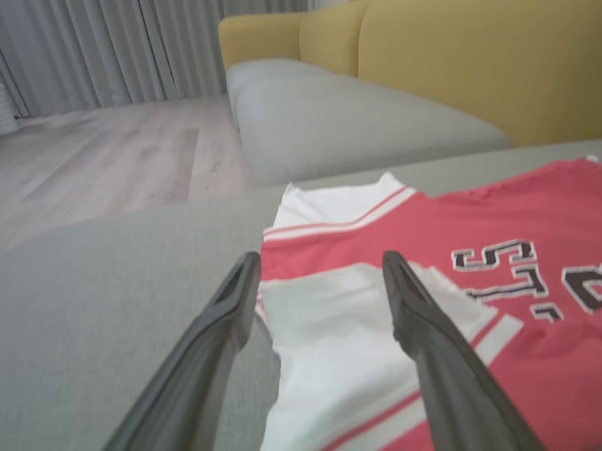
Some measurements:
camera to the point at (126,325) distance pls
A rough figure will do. The depth is 0.2 metres.
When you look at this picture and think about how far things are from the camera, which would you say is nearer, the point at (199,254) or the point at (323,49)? The nearer one is the point at (199,254).
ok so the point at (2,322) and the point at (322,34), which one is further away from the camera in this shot Looks like the point at (322,34).
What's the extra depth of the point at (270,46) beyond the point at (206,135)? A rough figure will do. The point at (270,46) is 0.5 metres farther back.
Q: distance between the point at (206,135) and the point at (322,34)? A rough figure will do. roughly 1.0 metres
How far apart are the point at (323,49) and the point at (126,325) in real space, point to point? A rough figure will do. About 2.1 metres apart.
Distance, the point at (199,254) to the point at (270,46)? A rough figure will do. About 2.6 metres apart.
